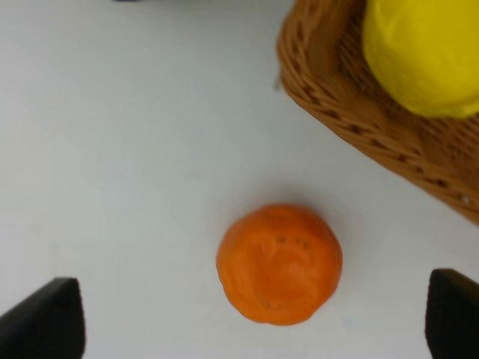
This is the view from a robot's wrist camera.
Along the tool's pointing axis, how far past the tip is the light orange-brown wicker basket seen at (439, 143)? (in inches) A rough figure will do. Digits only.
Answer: 7
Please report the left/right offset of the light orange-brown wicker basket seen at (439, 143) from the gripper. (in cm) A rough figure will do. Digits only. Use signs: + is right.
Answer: +13
